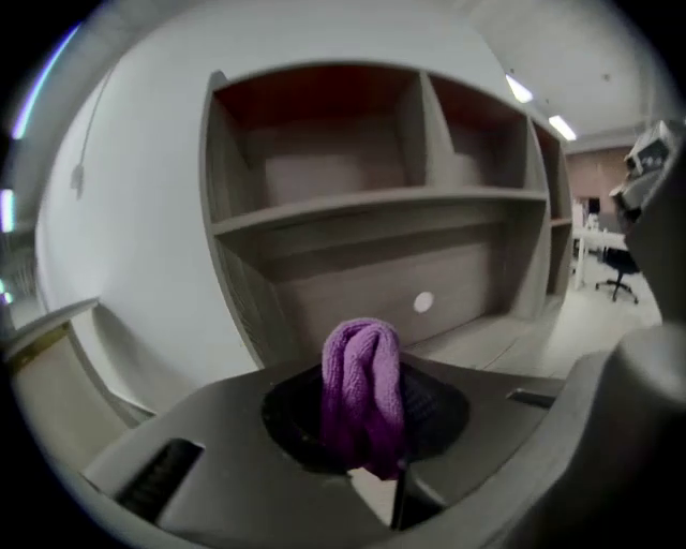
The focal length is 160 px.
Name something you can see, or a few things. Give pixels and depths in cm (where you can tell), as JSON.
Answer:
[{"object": "small white round cap", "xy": [421, 305], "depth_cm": 34.7}, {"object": "cloth", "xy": [366, 387]}, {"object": "shelf", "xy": [376, 204]}]

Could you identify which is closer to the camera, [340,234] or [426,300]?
[340,234]

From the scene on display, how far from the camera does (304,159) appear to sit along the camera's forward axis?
0.249 meters

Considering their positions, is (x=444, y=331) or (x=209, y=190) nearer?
(x=209, y=190)

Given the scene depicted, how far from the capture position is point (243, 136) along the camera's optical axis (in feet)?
0.696

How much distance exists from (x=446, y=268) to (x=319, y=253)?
0.926 feet

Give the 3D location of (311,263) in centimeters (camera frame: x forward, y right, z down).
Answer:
(28.7, -6.6, -1.7)

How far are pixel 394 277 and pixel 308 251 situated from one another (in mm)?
177

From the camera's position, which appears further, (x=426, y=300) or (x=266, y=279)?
(x=426, y=300)

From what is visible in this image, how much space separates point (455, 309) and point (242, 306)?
45.4 cm

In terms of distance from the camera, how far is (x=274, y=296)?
0.920 ft

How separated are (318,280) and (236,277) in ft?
0.480

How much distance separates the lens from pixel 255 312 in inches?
7.97

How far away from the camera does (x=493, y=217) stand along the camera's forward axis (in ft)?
1.040

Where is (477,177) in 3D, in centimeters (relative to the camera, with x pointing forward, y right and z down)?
(30.2, 32.1, -23.7)

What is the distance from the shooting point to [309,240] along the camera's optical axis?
0.268 meters

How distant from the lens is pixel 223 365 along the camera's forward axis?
32.3cm

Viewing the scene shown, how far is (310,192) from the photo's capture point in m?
0.263
